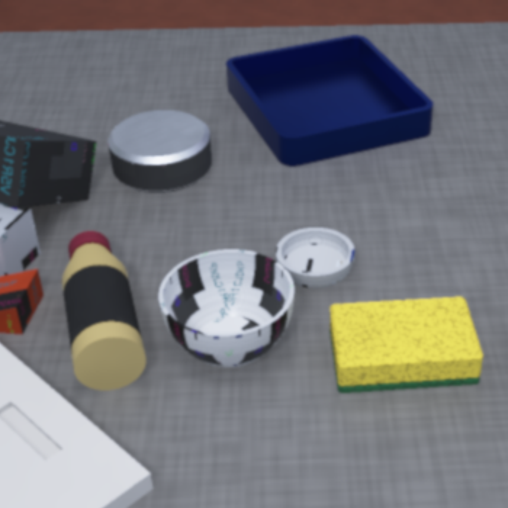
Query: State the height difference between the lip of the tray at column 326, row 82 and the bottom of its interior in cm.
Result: 2cm
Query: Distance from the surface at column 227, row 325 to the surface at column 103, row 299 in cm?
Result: 9cm
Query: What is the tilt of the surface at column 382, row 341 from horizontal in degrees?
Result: 0°
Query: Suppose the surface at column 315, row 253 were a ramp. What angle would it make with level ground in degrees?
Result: 1°
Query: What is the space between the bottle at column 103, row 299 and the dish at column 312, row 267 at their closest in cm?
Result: 11cm
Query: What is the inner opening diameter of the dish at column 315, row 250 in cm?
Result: 5cm
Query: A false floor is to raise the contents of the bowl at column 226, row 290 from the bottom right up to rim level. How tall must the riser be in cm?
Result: 4cm
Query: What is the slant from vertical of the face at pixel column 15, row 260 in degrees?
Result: 0°
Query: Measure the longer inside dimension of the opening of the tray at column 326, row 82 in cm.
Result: 15cm
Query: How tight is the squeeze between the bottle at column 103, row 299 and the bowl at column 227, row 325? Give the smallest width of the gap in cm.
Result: 2cm
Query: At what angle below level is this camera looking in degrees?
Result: 38°
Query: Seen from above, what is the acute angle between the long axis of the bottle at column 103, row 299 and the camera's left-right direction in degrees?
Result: 77°
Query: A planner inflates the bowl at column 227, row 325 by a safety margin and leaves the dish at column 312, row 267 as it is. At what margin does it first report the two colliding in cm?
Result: 3cm
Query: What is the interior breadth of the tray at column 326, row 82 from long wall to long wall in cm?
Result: 14cm
